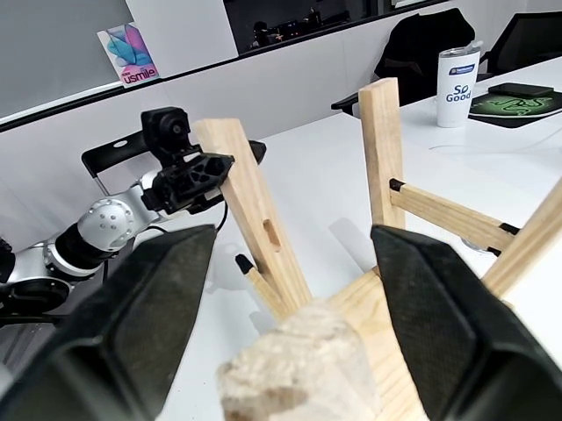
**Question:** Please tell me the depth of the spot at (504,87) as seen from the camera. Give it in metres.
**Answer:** The camera is 0.810 m from the spot at (504,87).

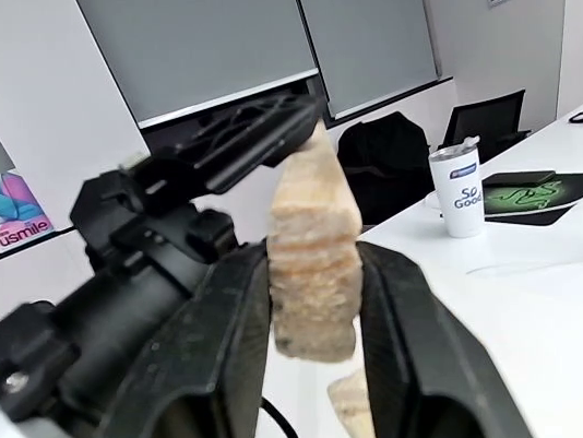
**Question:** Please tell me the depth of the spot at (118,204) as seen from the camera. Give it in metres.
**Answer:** The camera is 0.136 m from the spot at (118,204).

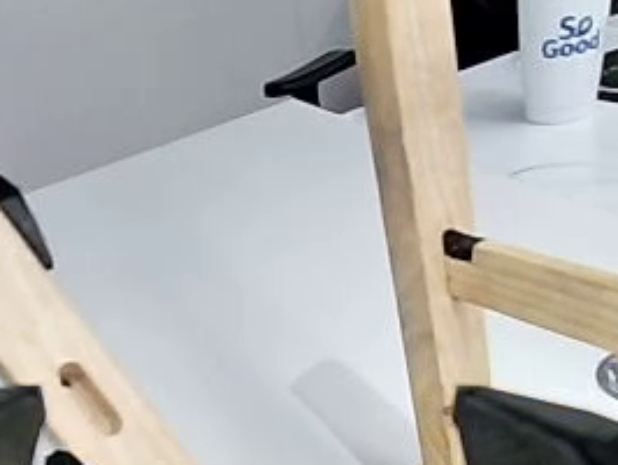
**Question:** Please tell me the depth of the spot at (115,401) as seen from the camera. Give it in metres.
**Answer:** The camera is 0.251 m from the spot at (115,401).

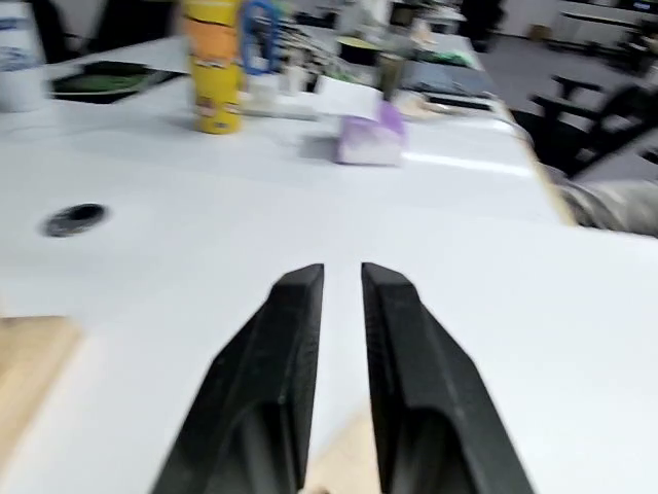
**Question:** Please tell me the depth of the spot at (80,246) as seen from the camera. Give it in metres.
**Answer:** The camera is 0.294 m from the spot at (80,246).

